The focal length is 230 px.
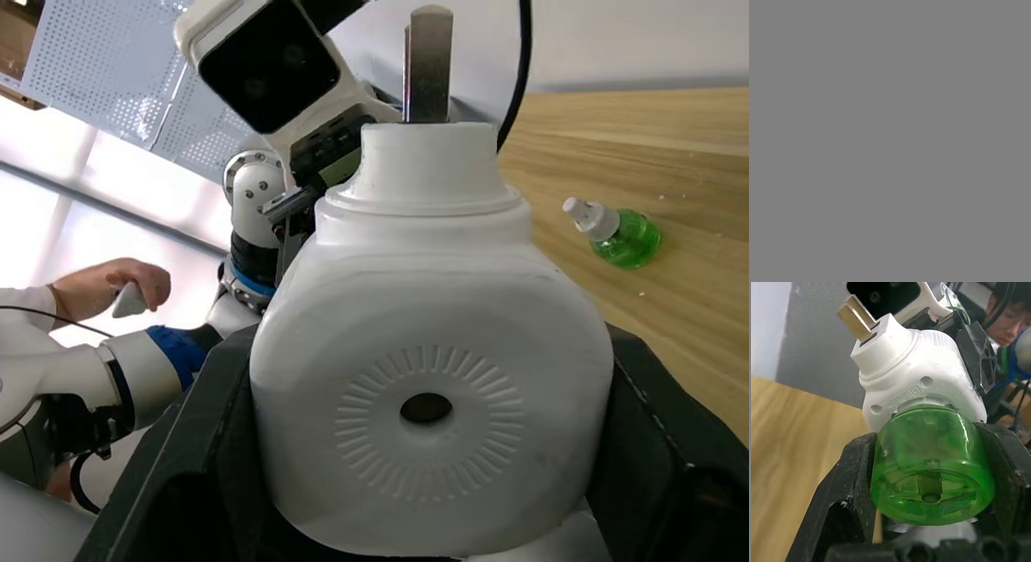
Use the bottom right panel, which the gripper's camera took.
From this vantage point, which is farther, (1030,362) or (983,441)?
(1030,362)

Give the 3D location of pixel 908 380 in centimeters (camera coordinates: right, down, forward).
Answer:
(0.7, -1.7, 9.5)

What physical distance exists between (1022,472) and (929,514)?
4.2 cm

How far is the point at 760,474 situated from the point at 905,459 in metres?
0.34

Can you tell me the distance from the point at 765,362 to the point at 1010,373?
533 mm

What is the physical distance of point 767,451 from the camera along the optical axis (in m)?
0.38

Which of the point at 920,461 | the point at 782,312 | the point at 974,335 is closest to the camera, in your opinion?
the point at 920,461

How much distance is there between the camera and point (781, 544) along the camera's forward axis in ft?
0.93

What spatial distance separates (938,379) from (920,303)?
0.08m

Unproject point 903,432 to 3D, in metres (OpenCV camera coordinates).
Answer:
(0.004, 0.004, 0.082)

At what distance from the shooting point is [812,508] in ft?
0.21

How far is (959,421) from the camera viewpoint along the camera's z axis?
0.08m

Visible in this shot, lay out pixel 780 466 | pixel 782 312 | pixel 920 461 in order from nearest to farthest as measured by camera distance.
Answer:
pixel 920 461, pixel 780 466, pixel 782 312

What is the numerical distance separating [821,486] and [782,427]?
0.40m

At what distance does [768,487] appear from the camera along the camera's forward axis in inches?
13.09

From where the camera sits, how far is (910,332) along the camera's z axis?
0.335 ft

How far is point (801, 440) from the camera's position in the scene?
0.42 meters

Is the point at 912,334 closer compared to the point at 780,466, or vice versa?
the point at 912,334

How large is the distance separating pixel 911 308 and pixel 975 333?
4.7cm

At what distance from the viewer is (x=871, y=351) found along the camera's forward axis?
0.09 meters

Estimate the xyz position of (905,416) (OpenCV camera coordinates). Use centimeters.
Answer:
(0.5, -0.2, 8.5)

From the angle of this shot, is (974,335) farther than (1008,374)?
No

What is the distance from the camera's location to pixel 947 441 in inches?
2.99
